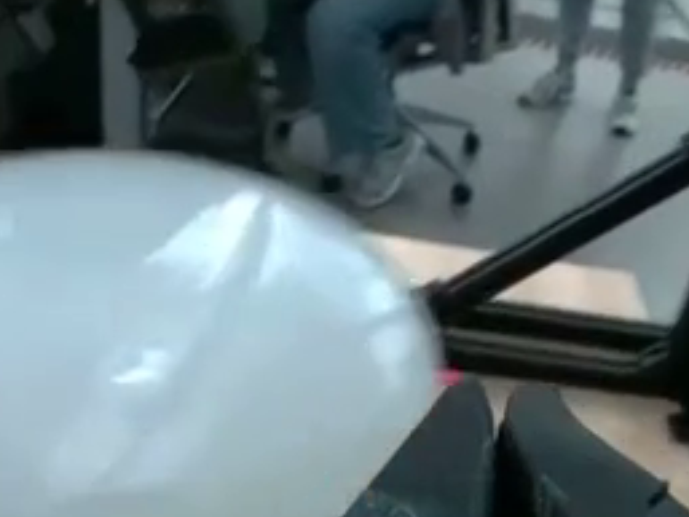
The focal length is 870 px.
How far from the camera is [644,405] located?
1.966 feet

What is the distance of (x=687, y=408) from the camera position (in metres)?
0.58

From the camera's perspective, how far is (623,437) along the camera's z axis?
1.870ft

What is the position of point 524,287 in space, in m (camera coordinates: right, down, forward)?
(0.146, 0.024, 0.691)

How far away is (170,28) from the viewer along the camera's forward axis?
18.3cm

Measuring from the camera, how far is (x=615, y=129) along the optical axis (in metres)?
2.93

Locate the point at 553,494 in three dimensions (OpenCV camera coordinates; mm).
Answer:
(18, 20, 72)

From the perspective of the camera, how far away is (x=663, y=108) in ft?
10.18

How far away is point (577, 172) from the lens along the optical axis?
2.61 m

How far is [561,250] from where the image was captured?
0.53 metres

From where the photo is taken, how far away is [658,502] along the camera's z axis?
70mm
